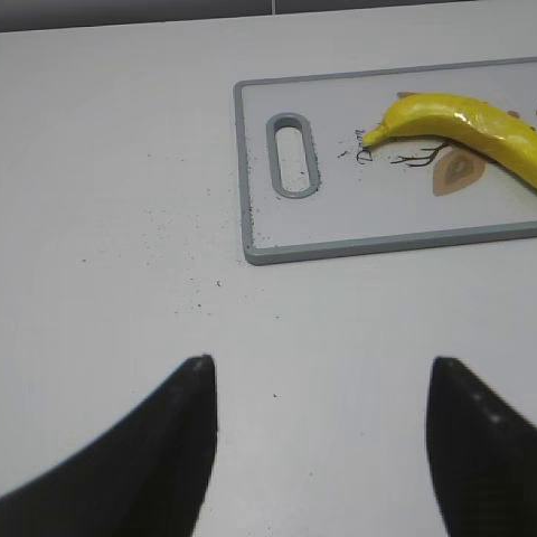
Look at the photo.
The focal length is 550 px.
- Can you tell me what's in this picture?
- A yellow banana lies on a pale, grey-rimmed board with a handle slot, set on a white surface dotted with dark specks, with two dark gripper fingers in the foreground.
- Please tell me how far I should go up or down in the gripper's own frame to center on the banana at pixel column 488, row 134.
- Up: 0.5 cm.
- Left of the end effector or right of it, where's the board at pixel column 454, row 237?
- Right.
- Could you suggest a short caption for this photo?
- Banana on a cutting board
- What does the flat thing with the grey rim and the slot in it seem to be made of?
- Plastic, by the look of it
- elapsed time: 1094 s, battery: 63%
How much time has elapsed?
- 1094 s
